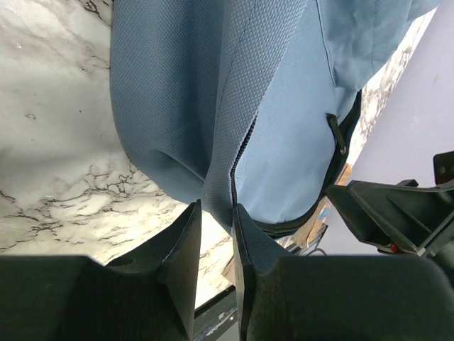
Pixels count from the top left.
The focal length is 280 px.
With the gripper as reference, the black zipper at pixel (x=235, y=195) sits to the right.
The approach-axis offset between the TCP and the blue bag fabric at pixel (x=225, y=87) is 16 millimetres.
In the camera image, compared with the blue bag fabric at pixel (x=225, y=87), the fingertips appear lower.
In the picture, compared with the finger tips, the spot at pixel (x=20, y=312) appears lower.
